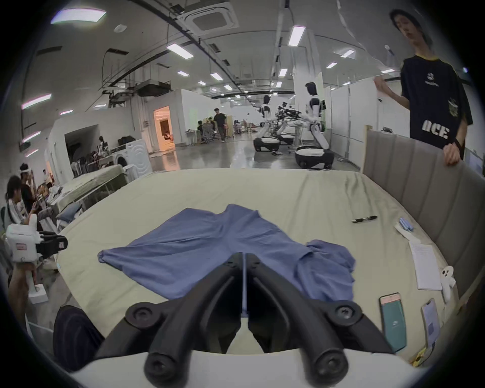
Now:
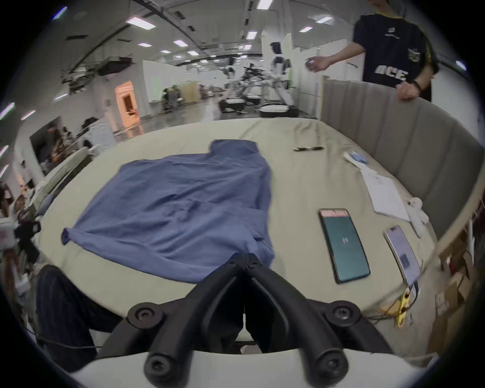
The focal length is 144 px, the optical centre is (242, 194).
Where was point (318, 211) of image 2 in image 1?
[379, 299]
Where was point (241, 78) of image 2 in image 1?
[276, 117]
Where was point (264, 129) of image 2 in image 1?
[317, 188]
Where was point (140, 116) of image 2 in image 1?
[175, 142]
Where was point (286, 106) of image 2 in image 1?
[322, 150]
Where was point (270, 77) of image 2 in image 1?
[306, 119]
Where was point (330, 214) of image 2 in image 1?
[387, 300]
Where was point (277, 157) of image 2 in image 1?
[340, 232]
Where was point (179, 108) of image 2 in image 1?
[214, 141]
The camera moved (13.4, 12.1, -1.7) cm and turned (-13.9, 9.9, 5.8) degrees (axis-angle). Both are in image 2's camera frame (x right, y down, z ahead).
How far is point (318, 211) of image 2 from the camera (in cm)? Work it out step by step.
In image 1: (379, 299)
Lens distortion: too large to triangulate
Estimated depth ≈ 29.3 cm
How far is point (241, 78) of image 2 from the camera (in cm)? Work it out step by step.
In image 1: (276, 117)
Lens distortion: too large to triangulate
Estimated depth ≈ 287.4 cm
